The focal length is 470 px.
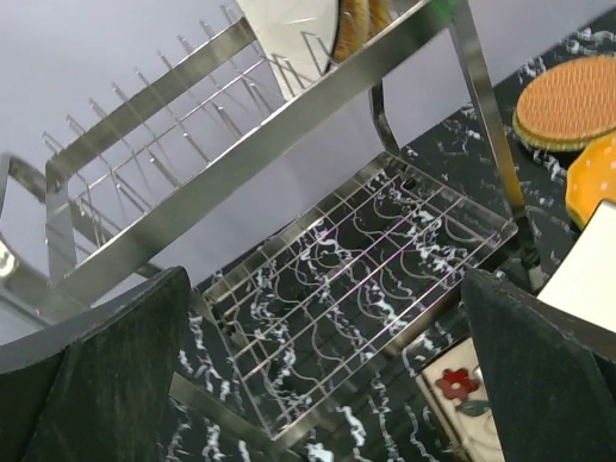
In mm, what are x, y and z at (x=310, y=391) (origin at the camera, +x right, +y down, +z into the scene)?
(4, 203, 593)

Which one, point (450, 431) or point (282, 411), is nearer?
point (450, 431)

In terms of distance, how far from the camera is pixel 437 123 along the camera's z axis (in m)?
0.837

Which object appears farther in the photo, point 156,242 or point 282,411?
point 282,411

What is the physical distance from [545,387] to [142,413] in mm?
89

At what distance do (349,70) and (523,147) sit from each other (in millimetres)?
473

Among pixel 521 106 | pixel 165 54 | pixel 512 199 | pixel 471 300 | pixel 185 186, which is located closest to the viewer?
pixel 471 300

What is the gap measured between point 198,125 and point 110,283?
0.412m

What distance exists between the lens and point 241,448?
0.601 m

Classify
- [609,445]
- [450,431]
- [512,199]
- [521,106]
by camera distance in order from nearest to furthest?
[609,445] < [450,431] < [512,199] < [521,106]

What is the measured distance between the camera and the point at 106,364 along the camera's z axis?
9.4 centimetres

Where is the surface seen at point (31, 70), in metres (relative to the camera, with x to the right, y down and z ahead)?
(-0.344, -0.200, 0.591)

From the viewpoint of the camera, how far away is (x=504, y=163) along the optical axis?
0.465 m

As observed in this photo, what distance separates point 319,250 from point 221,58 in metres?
0.348

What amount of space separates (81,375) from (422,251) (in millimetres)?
615

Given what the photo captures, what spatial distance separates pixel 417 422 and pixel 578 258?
24.6 centimetres

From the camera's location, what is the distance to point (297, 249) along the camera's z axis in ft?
2.616

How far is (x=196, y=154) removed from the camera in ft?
2.371

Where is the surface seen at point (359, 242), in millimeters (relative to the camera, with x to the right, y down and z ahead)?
(82, 18, 737)

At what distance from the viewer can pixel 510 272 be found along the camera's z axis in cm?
57.8

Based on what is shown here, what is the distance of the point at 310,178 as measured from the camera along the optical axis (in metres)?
0.821

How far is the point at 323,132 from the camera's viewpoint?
78.0 centimetres
